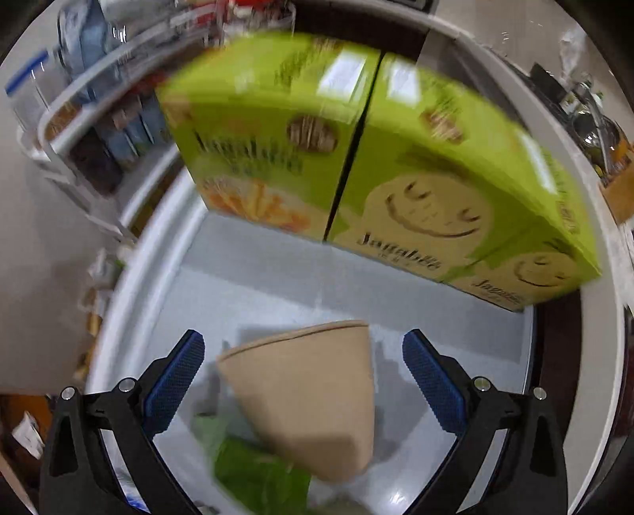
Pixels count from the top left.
Operator: Please tell me the depth of pixel [281, 125] as seen from the camera. I need it in cm. Roughly is fine. Spell it out.
Robot: nine centimetres
Operator: Need depth of pixel [179, 267] from the camera. I need it in cm. Roughly is fine. Spell it out.
Robot: seventeen centimetres
Operator: Pixel [475, 311] is less than 7 centimetres from camera, true? Answer yes or no.
Robot: no
Operator: Does the camera see pixel [446, 369] at a greater distance than pixel [241, 207]? Answer yes or no.
Robot: no
Operator: What's the z-distance of pixel [194, 108] from the camera (cm)? Roughly is fine. Spell it out.
Robot: nine centimetres
Operator: How much distance separates the camera from pixel [460, 337] (cm)? Roughly is fine. Spell it out.
Robot: seventeen centimetres
